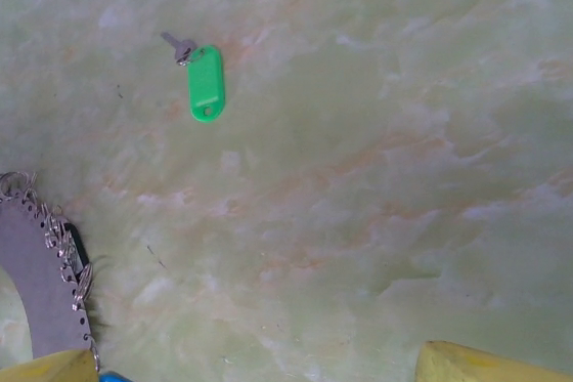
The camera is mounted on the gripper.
After a horizontal flip (left swapped with right), which half of the image would the silver key at (x=185, y=47) be in, left or right?
right

Camera's-eye view: which sideways move, right or left, would carry the gripper clear of the silver key at (x=185, y=47)?
right

